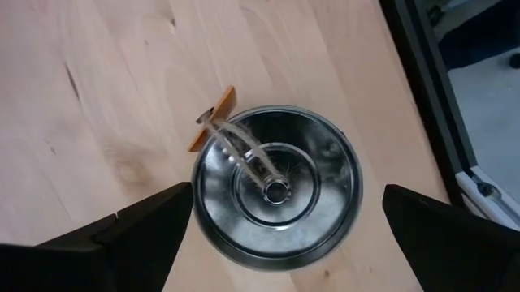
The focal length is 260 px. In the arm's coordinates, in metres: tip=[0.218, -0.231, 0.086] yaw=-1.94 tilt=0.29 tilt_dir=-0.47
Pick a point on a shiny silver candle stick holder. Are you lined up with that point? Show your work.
Shiny silver candle stick holder: pixel (276, 191)
Where the gripper would land: (285, 193)
Error right in the picture ≈ -0.004 m
Error up in the picture ≈ 0.001 m
Picture right, in the arm's axes = (cos(yaw), sin(yaw)) = (cos(-1.94), sin(-1.94)) = (-0.361, -0.933)
Picture up, in the arm's axes = (-sin(yaw), cos(yaw)) = (0.933, -0.361)
Move = error right × picture right + error up × picture up = -0.004 × (-0.361, -0.933) + 0.001 × (0.933, -0.361) = (0.002, 0.003) m
Goal = tip + move = (0.218, -0.231) + (0.002, 0.003) = (0.220, -0.228) m
Distance to move = √(0.002² + 0.003²) = 0.004 m
Lined up (within 0.02 m)? 0.004 < 0.02, so yes
